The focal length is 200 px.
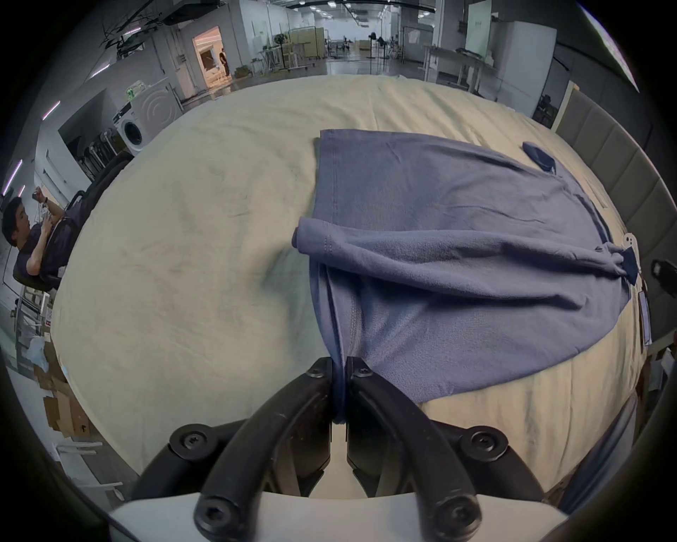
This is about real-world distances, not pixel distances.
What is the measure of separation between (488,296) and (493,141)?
14.21 inches

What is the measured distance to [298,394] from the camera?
6.9 cm

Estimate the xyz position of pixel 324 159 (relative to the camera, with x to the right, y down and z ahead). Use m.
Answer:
(-0.018, -0.139, 0.223)

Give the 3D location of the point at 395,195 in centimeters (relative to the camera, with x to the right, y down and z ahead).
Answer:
(5.7, -7.8, 18.9)

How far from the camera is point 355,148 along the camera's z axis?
0.754 ft

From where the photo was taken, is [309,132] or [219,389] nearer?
[219,389]

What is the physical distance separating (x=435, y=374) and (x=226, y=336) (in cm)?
16.3

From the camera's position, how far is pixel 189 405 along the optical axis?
0.369 ft

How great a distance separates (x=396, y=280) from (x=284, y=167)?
0.192 meters

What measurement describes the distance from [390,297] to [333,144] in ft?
0.715

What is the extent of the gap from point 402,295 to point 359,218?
0.079 metres

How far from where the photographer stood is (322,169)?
213 mm

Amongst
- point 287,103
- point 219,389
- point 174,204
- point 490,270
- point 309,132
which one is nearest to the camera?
point 219,389

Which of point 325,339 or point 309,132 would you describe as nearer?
point 325,339

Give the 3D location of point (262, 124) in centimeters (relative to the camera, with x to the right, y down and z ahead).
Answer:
(-14.6, -28.3, 30.1)

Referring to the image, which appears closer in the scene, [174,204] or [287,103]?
[174,204]

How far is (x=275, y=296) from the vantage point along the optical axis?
0.151 metres

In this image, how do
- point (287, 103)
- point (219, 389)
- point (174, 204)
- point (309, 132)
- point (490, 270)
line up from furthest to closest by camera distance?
point (287, 103)
point (309, 132)
point (174, 204)
point (490, 270)
point (219, 389)

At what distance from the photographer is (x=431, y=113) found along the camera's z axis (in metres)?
0.311

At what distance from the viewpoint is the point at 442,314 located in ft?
0.469

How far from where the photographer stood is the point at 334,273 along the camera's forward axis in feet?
0.494

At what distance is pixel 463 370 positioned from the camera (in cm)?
12.4

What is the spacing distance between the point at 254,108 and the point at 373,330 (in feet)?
1.844
